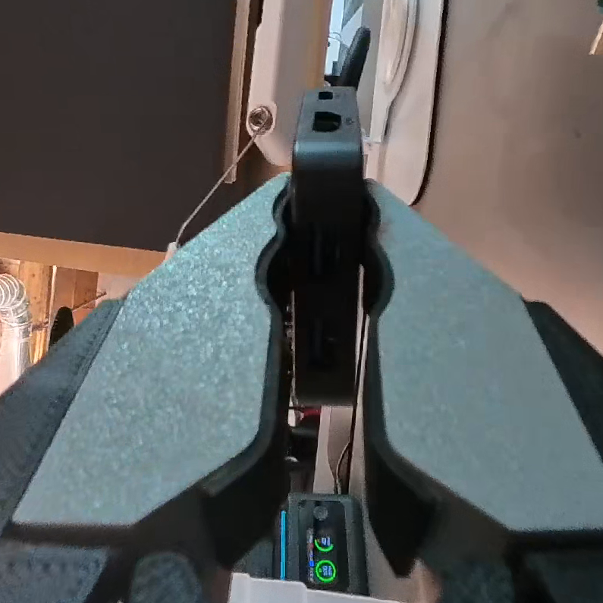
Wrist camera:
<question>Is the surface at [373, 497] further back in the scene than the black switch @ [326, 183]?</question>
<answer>No.</answer>
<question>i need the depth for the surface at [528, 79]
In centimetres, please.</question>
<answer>Roughly 20.8 cm.</answer>
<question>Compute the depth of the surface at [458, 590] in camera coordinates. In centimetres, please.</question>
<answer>The depth is 6.1 cm.</answer>
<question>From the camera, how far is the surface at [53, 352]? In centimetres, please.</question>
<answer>It's roughly 8.8 cm from the lens.</answer>
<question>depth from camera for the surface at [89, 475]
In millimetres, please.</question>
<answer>I'd estimate 73 mm.</answer>
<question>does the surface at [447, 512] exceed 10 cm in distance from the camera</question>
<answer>No.</answer>
